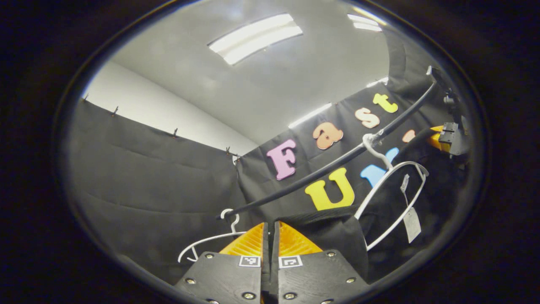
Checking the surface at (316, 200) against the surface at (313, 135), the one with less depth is the surface at (316, 200).
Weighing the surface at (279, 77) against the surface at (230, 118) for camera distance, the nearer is the surface at (279, 77).
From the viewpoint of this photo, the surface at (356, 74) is 156.7 cm away.
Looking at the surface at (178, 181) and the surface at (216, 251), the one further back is the surface at (178, 181).
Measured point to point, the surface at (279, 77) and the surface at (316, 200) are 196.1 cm apart.
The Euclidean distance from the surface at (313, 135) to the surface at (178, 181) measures 108.9 cm.
